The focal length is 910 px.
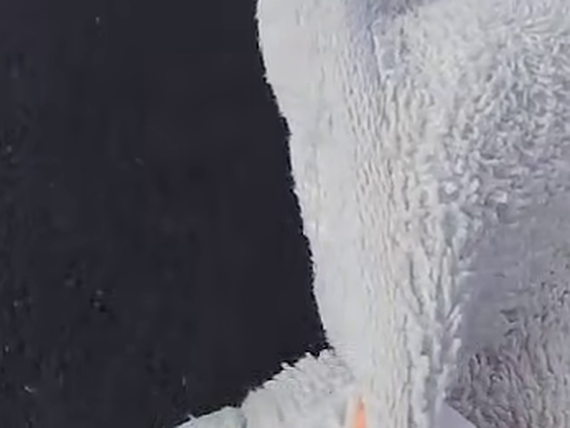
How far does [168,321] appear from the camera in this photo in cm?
15.2

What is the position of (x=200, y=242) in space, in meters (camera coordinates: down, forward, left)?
(0.005, 0.158, 0.015)

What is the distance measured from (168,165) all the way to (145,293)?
0.081 ft

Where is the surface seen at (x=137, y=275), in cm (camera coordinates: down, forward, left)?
(1.0, 15.5, 2.6)

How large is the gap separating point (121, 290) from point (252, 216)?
0.088ft

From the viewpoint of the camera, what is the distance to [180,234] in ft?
0.52

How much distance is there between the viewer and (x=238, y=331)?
5.94 inches

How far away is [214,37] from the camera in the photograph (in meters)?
0.18

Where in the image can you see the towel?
(521, 155)

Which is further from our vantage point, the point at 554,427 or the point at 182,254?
the point at 182,254

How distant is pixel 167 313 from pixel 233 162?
0.03 m

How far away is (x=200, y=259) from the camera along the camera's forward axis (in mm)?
156

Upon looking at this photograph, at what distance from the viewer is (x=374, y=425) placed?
4.51 inches

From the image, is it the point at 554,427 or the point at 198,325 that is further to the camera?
the point at 198,325

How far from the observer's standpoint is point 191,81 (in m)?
0.17

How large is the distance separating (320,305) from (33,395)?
2.04 inches

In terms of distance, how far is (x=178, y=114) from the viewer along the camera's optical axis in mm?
169

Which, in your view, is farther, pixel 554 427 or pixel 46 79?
pixel 46 79
